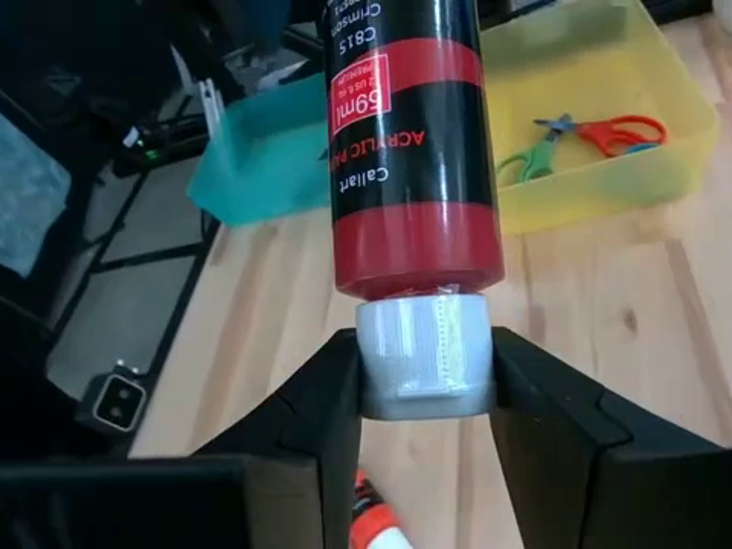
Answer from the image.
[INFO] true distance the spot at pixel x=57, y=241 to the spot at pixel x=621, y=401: 2.889 meters
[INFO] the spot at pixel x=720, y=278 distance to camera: 0.346 meters
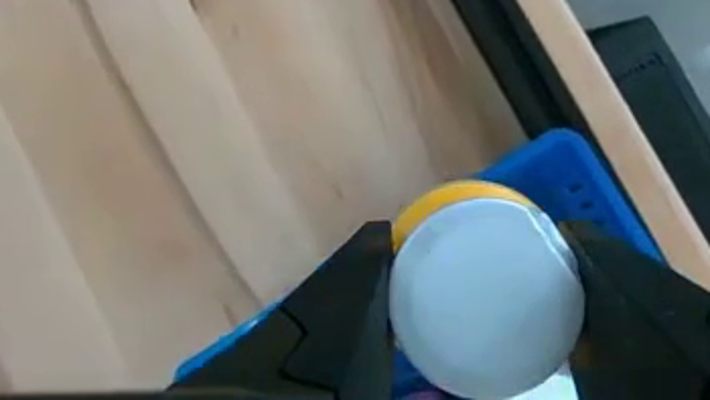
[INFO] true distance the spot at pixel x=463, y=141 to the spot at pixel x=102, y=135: 0.149 meters
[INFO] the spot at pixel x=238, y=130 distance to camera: 0.278 meters
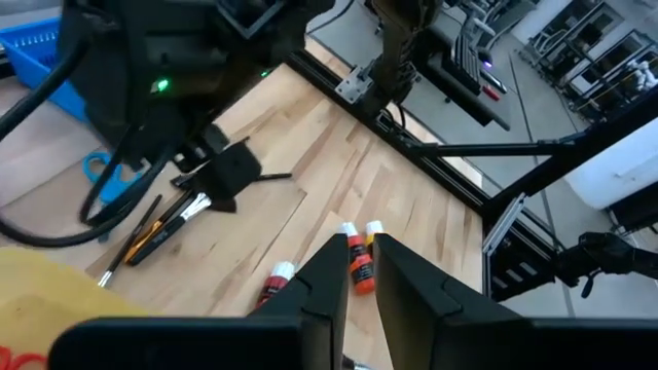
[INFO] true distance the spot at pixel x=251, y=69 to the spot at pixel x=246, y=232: 0.244 meters
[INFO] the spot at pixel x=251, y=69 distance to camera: 0.227 meters
